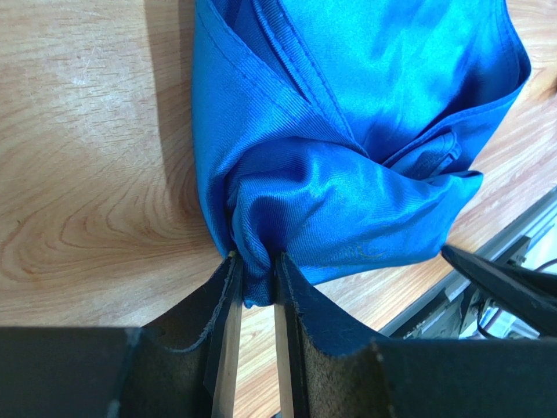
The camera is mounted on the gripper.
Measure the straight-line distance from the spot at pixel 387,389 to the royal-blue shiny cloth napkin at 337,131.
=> Around 13.5 cm, point to point.
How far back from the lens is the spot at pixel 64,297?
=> That's 11.3 cm.
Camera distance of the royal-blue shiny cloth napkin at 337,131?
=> Close to 15.6 cm.
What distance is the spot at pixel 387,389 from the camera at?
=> Depth: 3.0 cm.
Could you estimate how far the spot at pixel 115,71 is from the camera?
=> Estimated at 10.1 cm.
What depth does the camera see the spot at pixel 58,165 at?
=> Estimated at 9.9 cm.
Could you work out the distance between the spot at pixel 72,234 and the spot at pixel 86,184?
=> roughly 1.6 cm
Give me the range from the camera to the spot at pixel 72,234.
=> Its depth is about 10.8 cm.
